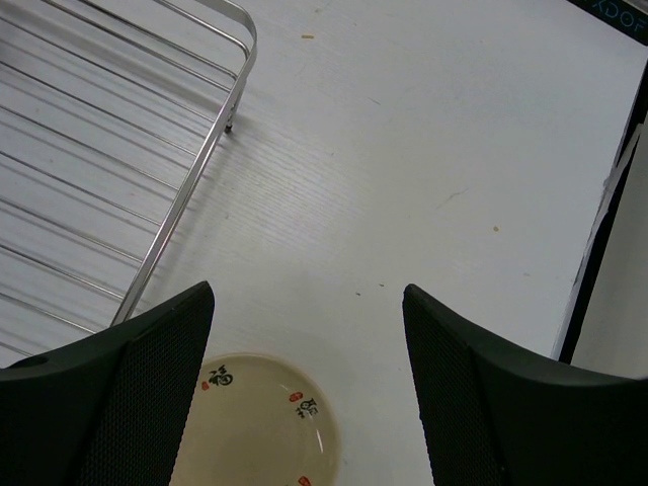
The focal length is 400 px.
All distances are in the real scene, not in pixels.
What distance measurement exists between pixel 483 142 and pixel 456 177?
46 millimetres

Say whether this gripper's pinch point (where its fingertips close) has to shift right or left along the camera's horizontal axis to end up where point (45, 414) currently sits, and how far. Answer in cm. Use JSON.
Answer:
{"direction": "left", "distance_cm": 3.6}

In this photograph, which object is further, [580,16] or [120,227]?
[580,16]

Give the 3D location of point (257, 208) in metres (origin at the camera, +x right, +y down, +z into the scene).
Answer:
(-0.056, -0.034, 0.334)

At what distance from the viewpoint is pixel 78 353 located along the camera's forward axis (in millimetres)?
81

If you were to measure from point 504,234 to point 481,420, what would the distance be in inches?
12.80

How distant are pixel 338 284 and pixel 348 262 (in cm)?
2.0

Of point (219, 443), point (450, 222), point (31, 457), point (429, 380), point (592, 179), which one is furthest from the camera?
point (592, 179)

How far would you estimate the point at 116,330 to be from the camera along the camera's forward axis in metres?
0.096

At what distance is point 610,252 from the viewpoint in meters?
0.400

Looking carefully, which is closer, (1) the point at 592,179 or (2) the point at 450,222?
(2) the point at 450,222

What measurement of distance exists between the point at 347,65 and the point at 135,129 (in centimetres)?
19.2

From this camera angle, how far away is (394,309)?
34.5cm

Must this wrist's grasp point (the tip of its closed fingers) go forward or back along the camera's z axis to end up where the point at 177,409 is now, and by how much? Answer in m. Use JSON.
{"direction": "back", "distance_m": 0.036}

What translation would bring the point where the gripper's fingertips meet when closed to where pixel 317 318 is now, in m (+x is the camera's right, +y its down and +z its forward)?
(0.001, 0.042, 0.185)

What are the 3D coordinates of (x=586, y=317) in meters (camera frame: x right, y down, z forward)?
(0.264, 0.069, 0.395)

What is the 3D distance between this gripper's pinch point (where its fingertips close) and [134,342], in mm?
71

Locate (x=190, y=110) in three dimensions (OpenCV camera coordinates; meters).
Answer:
(-0.112, -0.116, 0.332)

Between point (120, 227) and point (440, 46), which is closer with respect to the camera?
point (120, 227)

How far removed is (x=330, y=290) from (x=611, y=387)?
11.70 inches

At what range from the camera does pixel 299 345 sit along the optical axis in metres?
0.330

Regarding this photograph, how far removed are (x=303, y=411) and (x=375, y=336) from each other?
85 millimetres

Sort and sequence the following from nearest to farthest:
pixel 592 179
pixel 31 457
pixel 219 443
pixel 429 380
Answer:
pixel 31 457 → pixel 429 380 → pixel 219 443 → pixel 592 179

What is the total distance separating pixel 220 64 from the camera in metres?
0.340

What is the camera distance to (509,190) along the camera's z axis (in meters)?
0.372

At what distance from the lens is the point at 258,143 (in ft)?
1.111

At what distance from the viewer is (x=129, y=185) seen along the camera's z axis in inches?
12.58
